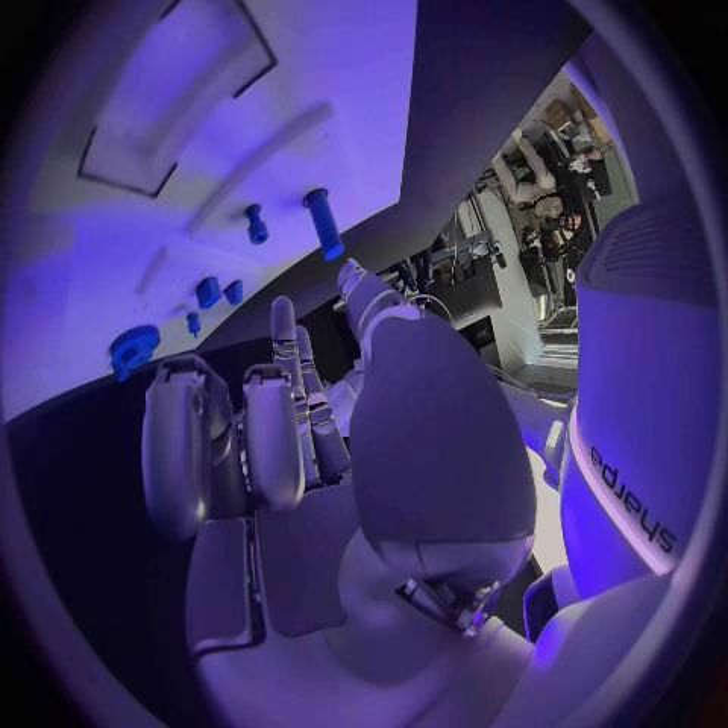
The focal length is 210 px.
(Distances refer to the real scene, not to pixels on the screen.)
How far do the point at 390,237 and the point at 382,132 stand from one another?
0.252 m

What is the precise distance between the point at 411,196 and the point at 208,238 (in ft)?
0.773

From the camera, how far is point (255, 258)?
0.177 m

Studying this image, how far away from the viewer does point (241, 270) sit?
0.589 feet

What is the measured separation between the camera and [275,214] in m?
0.133

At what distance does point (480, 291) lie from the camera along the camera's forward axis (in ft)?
4.102

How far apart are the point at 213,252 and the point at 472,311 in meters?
1.488

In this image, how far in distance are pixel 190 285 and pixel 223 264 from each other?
3.5 centimetres

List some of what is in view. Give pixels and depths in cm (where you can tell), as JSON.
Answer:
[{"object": "gear", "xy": [134, 349]}, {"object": "blue peg", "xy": [323, 223], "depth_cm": 13.3}]

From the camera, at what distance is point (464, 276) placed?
127.7 cm

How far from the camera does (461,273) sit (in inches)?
50.56

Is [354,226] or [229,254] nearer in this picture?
[229,254]

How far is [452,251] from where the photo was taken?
119.8 centimetres

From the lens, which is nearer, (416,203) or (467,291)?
(416,203)

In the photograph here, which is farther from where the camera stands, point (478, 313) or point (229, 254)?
point (478, 313)

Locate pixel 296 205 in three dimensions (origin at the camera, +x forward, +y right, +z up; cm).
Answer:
(13.8, -4.9, 9.7)

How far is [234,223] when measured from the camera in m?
0.115

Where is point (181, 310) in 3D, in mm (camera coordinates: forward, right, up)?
(164, -189, 43)
